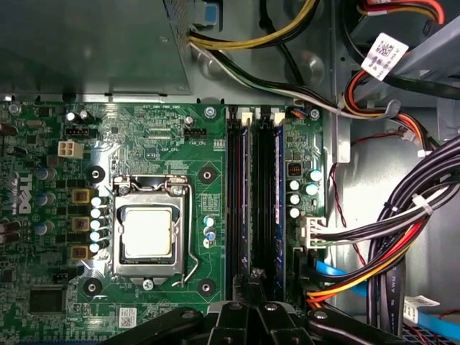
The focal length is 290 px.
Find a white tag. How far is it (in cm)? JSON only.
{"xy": [387, 50], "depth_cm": 12.5}
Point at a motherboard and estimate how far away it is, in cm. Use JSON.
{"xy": [138, 206], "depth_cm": 18.7}
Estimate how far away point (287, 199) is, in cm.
18.9
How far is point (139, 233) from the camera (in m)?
0.185
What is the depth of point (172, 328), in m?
0.097
